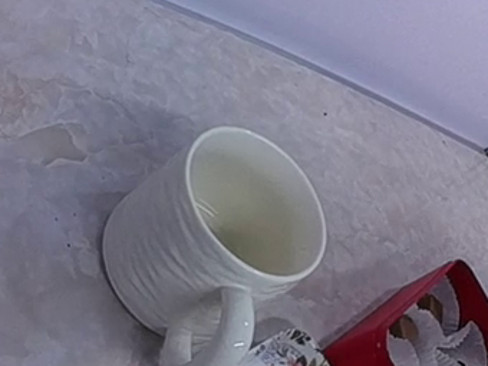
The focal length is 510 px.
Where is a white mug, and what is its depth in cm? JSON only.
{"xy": [195, 223], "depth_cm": 22.3}
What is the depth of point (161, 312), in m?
0.253
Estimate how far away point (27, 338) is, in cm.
22.5
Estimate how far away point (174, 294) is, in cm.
24.1
